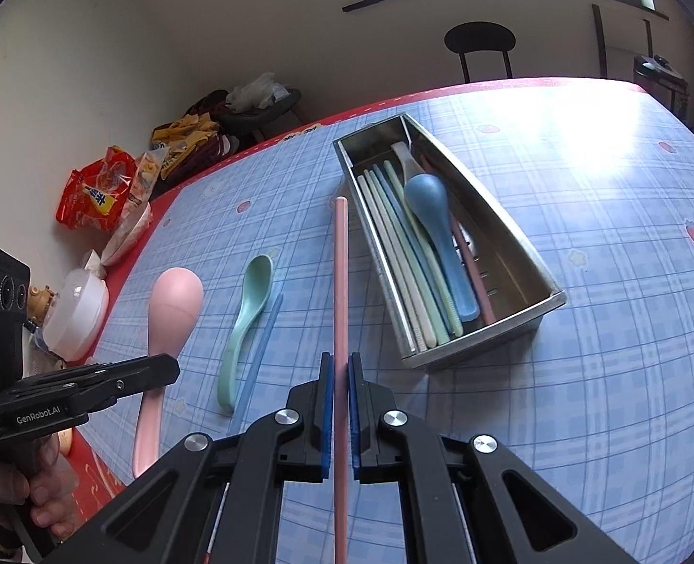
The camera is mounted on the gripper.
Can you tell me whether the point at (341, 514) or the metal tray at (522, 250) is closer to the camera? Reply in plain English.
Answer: The point at (341, 514), I think.
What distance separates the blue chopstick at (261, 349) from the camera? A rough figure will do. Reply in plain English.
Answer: About 24 centimetres.
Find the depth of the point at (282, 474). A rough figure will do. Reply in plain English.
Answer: Approximately 6 centimetres.
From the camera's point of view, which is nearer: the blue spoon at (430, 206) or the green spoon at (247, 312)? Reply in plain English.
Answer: Looks like the blue spoon.
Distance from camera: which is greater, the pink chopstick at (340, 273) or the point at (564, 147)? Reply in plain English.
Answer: The point at (564, 147) lies farther out.
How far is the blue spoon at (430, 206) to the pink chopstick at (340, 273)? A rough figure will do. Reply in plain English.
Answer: Around 11 centimetres.
